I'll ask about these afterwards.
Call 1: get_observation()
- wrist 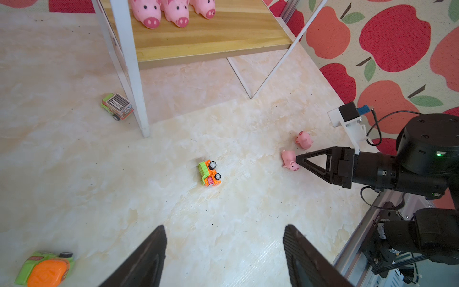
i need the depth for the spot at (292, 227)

I'd estimate 8.8 centimetres.

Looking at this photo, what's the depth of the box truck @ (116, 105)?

The camera is 27.4 centimetres from the box truck @ (116, 105).

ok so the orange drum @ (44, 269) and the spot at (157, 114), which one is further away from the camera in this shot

That would be the spot at (157, 114).

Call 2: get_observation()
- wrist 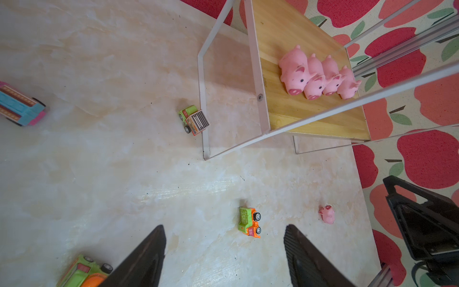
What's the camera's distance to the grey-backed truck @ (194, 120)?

The grey-backed truck @ (194, 120) sits about 26.0 centimetres away.

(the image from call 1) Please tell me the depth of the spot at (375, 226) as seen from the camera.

40.9 centimetres or so.

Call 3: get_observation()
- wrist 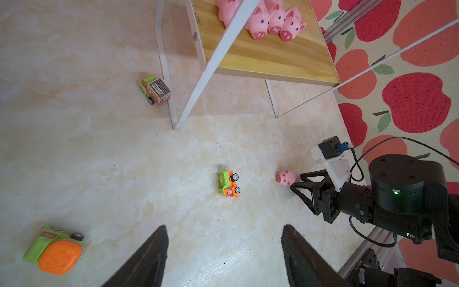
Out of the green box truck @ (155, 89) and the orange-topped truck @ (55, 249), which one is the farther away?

The green box truck is further away.

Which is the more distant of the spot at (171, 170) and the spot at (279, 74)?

The spot at (171, 170) is deeper.

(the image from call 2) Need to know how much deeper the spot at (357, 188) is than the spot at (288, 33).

It's 38.6 centimetres farther away.

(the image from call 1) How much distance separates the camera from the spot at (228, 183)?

It's 32.7 centimetres away.

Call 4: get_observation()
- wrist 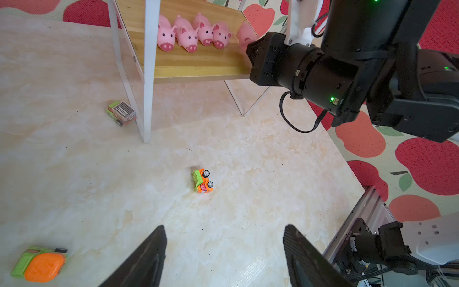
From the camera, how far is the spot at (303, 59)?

I'd estimate 20.7 centimetres.

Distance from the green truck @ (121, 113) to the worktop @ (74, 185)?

That's roughly 13.1 centimetres.

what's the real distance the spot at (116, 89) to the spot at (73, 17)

Approximately 20.9 centimetres.

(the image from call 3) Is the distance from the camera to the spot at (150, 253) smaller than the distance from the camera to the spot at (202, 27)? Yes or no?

Yes

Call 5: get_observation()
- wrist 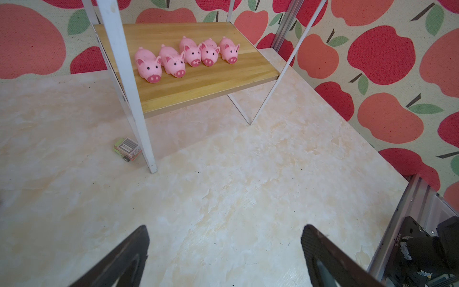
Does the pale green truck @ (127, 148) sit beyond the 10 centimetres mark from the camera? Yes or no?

Yes

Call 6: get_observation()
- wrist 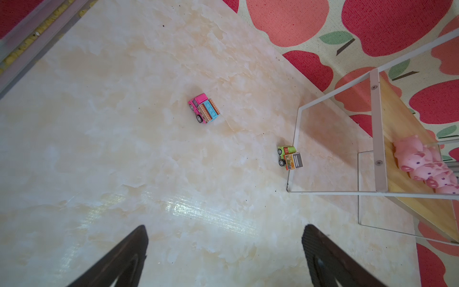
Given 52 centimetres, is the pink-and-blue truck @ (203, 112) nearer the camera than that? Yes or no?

Yes

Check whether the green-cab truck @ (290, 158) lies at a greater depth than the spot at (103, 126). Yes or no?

Yes

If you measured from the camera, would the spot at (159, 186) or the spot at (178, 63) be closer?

The spot at (159, 186), by the look of it.

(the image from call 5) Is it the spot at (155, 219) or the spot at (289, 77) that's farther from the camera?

The spot at (289, 77) is the more distant one.

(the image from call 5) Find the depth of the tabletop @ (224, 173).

Approximately 36.7 centimetres.

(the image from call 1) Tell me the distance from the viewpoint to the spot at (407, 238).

It's roughly 35.8 centimetres from the lens.

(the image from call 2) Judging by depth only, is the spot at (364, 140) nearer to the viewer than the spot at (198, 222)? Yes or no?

No

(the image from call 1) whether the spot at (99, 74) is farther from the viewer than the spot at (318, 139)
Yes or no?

No

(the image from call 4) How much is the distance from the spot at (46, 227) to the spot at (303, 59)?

roughly 40.6 centimetres

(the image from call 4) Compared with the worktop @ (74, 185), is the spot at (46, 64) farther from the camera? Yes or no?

Yes

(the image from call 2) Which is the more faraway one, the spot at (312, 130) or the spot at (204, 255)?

the spot at (204, 255)

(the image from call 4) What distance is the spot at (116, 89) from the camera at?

Its depth is about 34.9 centimetres.

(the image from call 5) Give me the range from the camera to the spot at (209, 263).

27.6 centimetres, roughly.

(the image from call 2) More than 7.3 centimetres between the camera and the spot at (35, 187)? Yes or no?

Yes

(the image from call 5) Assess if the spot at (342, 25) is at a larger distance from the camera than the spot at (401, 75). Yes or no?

Yes

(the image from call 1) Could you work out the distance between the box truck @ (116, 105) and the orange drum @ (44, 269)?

About 21.3 centimetres.

